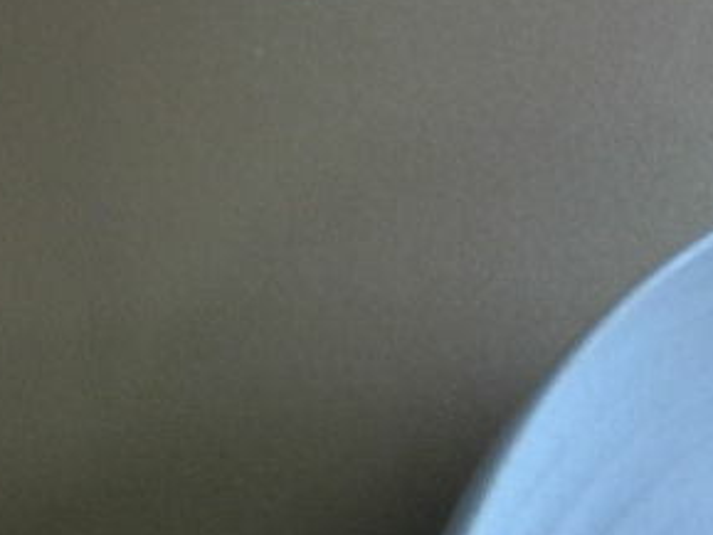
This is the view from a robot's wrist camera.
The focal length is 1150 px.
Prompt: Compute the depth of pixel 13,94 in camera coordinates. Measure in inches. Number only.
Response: 7.9

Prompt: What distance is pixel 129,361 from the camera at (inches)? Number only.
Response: 7.8

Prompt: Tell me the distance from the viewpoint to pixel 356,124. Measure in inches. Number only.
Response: 8.8

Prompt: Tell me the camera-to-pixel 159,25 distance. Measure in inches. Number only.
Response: 8.4

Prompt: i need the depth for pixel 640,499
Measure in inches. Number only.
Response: 7.8

